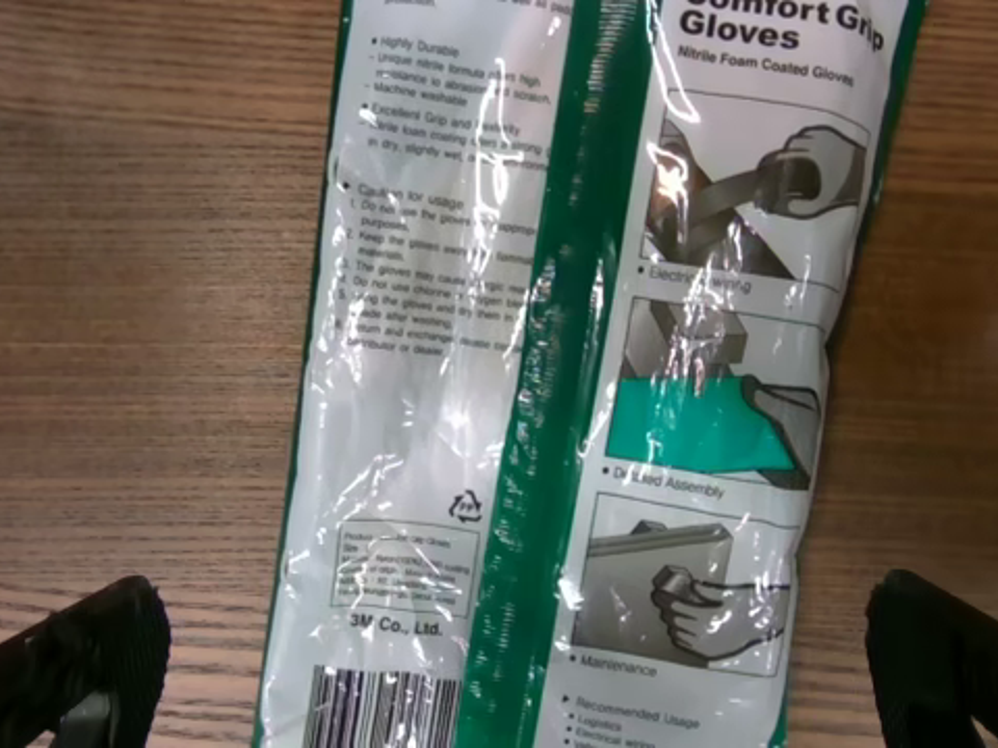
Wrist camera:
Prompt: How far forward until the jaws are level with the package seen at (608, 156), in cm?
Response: 9.0 centimetres

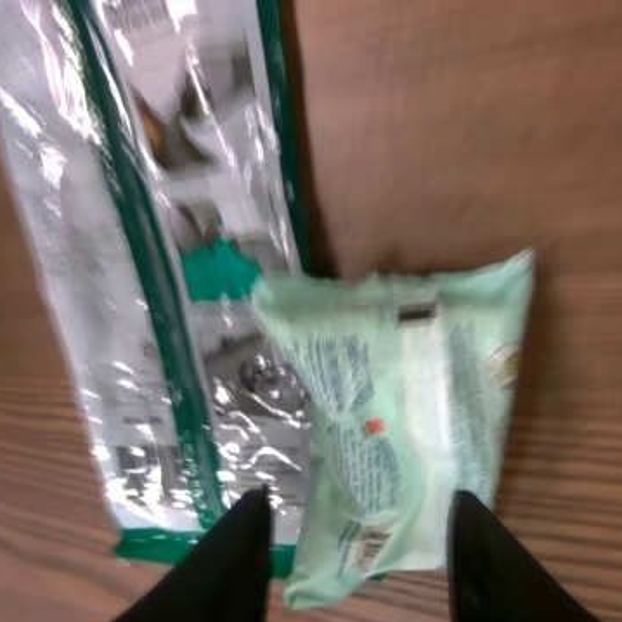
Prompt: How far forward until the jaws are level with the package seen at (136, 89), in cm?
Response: 13.3 centimetres

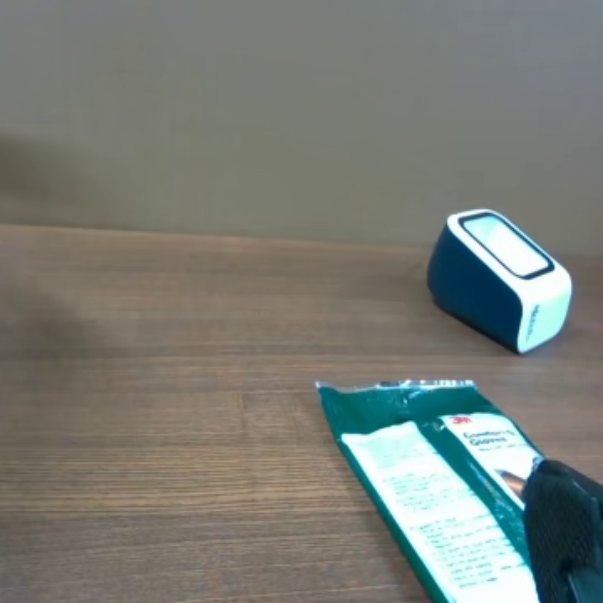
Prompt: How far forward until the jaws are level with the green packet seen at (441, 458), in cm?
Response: 18.4 centimetres

